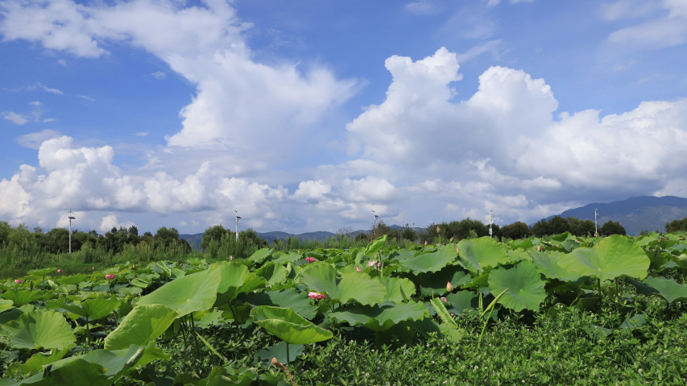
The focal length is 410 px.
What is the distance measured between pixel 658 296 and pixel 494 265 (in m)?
1.20

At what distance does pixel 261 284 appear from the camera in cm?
270

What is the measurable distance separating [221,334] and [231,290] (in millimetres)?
682

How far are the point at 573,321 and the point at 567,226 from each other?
38.8 m

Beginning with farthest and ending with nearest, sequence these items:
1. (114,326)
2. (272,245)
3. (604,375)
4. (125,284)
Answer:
1. (272,245)
2. (125,284)
3. (114,326)
4. (604,375)

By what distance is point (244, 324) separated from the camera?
8.99 feet

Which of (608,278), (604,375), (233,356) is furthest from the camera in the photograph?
(608,278)

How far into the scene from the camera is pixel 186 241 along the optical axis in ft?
52.1

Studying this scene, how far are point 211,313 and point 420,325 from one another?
1.39m

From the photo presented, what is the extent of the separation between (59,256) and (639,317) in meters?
19.3

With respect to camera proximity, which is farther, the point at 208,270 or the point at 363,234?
the point at 363,234

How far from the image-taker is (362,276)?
2756 mm

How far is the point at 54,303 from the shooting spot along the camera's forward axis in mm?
3057

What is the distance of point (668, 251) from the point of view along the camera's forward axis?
154 inches

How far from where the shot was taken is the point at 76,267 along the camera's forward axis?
14233mm

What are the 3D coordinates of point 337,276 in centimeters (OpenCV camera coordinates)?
(-4, 65, 314)

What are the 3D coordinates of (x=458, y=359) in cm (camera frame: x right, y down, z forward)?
(57, 83, 197)

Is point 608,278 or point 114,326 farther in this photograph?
point 114,326

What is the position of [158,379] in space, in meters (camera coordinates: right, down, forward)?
(-0.74, 0.75, 1.65)

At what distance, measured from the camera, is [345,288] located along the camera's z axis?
2.78 metres

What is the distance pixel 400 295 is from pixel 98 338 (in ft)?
7.60

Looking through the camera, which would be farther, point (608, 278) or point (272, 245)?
point (272, 245)

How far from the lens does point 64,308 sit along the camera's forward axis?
2.94 metres
